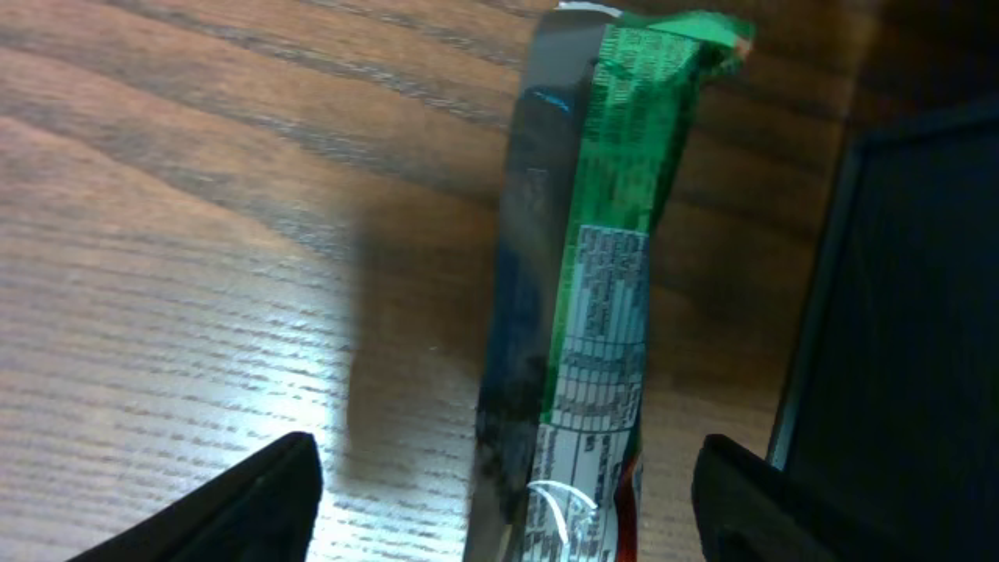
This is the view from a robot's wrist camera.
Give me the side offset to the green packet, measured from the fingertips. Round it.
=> Right: 2 cm
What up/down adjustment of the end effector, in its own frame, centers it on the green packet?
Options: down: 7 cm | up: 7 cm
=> up: 7 cm
